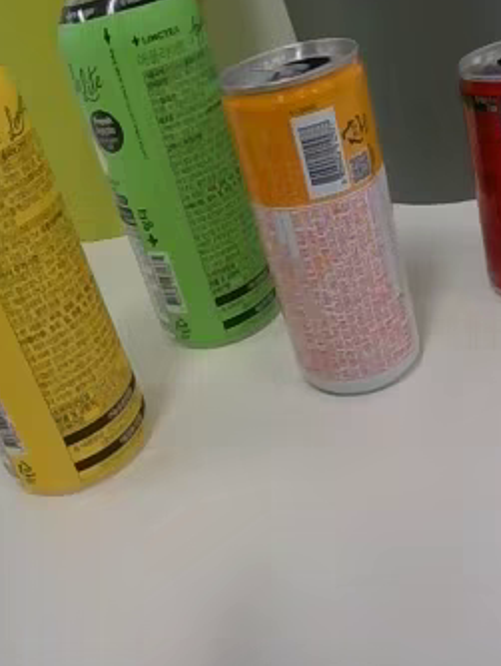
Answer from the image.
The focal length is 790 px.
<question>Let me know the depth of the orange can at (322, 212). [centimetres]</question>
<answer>It's about 27.7 cm away.</answer>
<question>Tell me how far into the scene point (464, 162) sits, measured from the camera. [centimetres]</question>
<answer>About 42.5 cm.</answer>
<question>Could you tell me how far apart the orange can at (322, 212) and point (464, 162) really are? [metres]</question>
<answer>They're about 0.182 m apart.</answer>
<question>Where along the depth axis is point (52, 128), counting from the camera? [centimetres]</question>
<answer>It's 48.3 cm away.</answer>
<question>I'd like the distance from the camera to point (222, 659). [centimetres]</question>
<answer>It's 23.9 cm away.</answer>
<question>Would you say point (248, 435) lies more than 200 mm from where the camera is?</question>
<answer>yes</answer>
